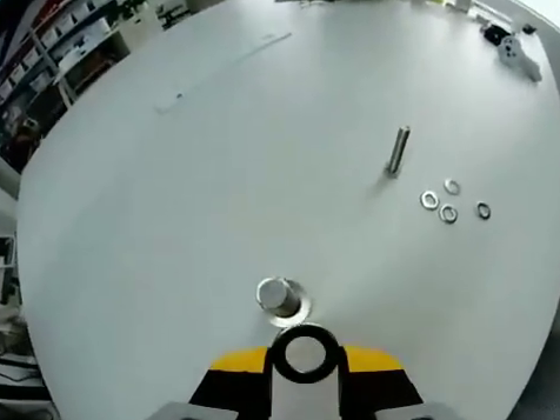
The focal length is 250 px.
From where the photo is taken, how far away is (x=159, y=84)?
0.417 m

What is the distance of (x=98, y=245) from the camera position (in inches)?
10.10

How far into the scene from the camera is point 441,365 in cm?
13.8

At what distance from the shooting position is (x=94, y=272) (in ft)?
0.785

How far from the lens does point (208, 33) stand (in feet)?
1.703

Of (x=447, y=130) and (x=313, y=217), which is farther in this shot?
(x=447, y=130)

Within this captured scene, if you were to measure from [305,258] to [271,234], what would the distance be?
3.7 centimetres

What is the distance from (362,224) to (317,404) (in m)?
0.155

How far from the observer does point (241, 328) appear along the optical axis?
0.184 meters

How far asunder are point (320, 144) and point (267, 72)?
183mm

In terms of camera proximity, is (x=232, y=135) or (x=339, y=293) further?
(x=232, y=135)

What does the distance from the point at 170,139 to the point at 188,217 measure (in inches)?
5.45

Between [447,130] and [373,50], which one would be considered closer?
[447,130]

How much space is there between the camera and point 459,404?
0.379 ft

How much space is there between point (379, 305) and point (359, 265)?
0.037 m

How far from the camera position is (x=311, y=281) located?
0.193 m

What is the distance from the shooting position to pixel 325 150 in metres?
0.253

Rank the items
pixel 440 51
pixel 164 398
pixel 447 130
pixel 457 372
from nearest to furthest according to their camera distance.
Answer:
pixel 457 372 < pixel 164 398 < pixel 447 130 < pixel 440 51

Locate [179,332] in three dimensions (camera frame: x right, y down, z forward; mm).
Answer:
(-93, 106, 191)

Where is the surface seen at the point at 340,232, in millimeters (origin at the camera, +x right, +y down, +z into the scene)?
(52, 19, 208)

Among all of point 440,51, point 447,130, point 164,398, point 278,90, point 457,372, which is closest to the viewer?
point 457,372

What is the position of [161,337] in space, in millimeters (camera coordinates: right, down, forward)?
(-113, 113, 191)

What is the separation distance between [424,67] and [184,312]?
0.474 meters
